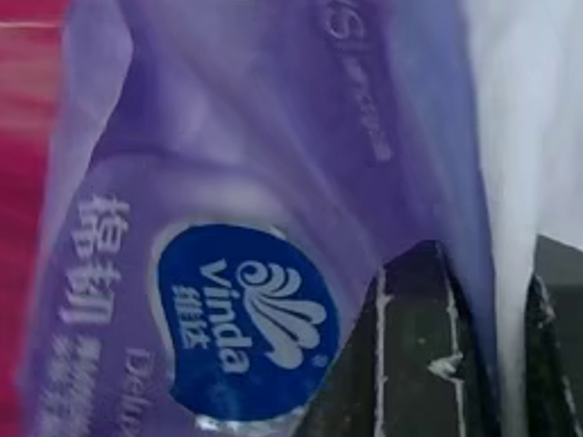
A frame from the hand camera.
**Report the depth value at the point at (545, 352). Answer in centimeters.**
~6.9 cm.

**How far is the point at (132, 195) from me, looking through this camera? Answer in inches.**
~4.9 in.

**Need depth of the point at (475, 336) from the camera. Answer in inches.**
~3.0 in.

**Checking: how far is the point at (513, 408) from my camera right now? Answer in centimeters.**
~7.2 cm.

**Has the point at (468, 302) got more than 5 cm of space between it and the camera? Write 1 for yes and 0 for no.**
1

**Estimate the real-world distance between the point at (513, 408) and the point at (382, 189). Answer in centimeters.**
~4.0 cm.

